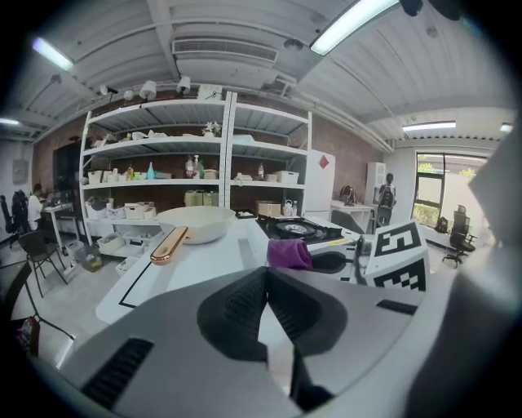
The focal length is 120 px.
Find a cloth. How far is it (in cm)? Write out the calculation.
Location: (285, 253)
Endpoints: (267, 254), (309, 254)
Span in pixels = 309 - 267 = 42 px
Real span ≈ 6.9 cm
Depth = focal length · real span / span in pixels = 120 · 6.9 / 42 = 19.7 cm
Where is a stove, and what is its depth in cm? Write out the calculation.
Location: (302, 229)
Endpoints: (259, 224), (343, 236)
Span in pixels = √((343 - 259)² + (236 - 224)²) = 85 px
Real span ≈ 25.9 cm
Depth = focal length · real span / span in pixels = 120 · 25.9 / 85 = 36.6 cm
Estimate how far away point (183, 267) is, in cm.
27.1
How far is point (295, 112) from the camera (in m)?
1.923
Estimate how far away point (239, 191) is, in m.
1.900
